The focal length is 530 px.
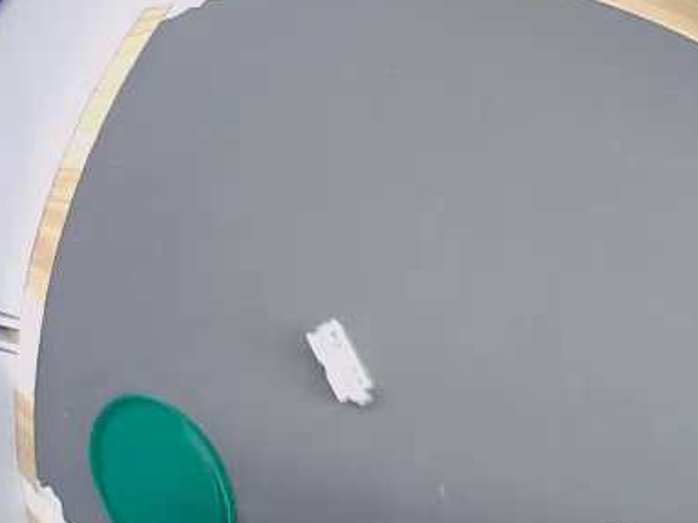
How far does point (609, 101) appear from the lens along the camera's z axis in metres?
0.200

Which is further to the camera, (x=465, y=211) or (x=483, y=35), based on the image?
(x=483, y=35)

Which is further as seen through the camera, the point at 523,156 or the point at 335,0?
the point at 335,0

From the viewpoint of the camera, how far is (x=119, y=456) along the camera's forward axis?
7.78 inches

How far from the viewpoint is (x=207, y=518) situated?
0.602ft

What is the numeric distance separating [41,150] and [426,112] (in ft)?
0.753

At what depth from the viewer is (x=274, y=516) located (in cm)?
18.3

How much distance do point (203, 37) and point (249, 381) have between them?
192 millimetres

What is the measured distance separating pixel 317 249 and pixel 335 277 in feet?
0.045

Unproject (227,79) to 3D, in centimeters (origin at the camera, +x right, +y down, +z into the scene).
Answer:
(-6.6, -9.4, 23.9)

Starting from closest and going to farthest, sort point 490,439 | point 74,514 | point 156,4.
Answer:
point 490,439, point 74,514, point 156,4

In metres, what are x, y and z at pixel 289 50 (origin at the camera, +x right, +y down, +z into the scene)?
(-0.034, -0.107, 0.236)

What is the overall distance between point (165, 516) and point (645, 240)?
24.3 cm

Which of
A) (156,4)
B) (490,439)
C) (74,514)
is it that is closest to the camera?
(490,439)

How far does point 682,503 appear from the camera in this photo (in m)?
0.151

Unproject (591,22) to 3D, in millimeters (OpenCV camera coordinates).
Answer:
(119, -128, 213)

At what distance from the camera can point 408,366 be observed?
0.618ft

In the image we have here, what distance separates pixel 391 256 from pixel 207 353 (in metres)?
0.086

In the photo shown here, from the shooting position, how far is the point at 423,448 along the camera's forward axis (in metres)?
0.180

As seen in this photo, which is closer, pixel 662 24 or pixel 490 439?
pixel 490 439

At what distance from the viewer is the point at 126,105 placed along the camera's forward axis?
0.829 feet

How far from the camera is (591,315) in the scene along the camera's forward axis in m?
0.180

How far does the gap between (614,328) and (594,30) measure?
15.3cm
